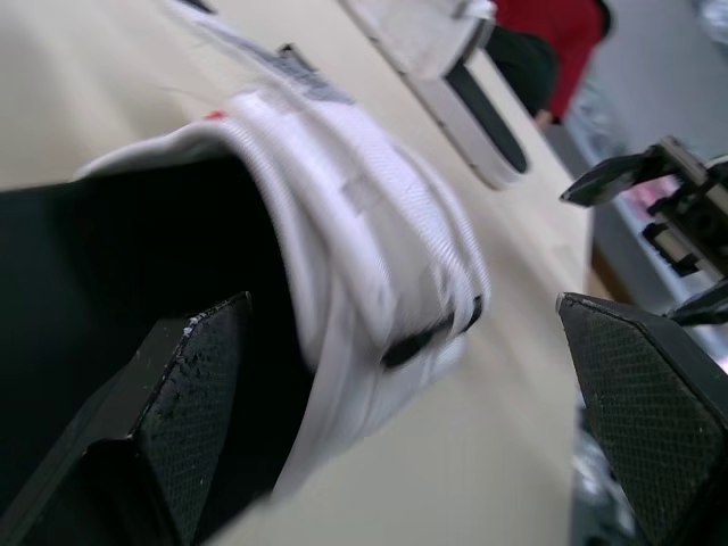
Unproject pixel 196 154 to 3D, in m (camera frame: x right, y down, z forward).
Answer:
(-0.044, -0.031, 0.115)

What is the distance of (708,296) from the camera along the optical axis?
8.63 inches

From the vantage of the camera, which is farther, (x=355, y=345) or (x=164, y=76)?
(x=164, y=76)

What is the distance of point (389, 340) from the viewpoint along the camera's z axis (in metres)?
0.093

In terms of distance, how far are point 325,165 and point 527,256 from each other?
311mm

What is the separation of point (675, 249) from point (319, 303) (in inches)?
9.73

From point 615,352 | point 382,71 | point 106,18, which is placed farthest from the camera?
point 382,71

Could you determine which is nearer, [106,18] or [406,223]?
[406,223]

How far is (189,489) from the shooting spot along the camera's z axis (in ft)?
0.228

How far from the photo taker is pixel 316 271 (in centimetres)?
9.2

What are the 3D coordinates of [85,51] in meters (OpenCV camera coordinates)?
(-0.095, -0.076, 0.150)

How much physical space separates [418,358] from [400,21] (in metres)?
0.317

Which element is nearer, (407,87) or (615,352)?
(615,352)

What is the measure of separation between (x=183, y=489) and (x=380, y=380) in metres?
0.044

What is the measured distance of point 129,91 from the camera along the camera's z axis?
0.155m

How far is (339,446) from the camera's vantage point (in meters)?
0.098

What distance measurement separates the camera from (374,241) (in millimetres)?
94

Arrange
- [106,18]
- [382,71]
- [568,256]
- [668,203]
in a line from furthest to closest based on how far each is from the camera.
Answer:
[568,256], [382,71], [668,203], [106,18]

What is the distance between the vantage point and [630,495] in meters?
0.072

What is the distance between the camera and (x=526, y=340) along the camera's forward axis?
293 mm

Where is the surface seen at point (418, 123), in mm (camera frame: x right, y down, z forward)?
(40, -115, 341)

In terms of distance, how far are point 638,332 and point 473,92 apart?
359 mm
